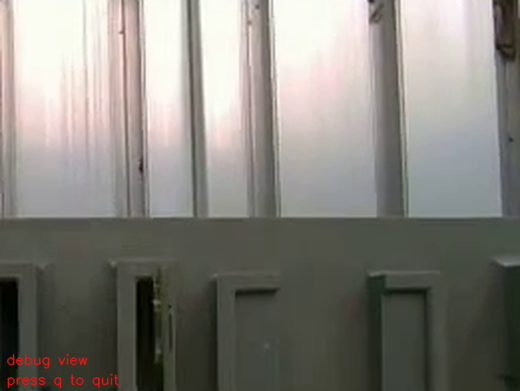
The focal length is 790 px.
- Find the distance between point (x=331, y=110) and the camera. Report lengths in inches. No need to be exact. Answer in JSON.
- {"answer_in": 10}
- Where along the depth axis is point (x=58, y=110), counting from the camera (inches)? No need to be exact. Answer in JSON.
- {"answer_in": 9}
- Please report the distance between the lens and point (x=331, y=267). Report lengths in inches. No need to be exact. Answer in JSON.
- {"answer_in": 9}
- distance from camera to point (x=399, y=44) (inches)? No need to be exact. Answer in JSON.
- {"answer_in": 10}
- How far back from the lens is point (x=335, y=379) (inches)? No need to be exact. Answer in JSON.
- {"answer_in": 9}
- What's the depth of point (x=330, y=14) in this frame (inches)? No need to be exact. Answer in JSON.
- {"answer_in": 10}
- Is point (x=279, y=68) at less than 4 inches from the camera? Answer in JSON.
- {"answer": false}
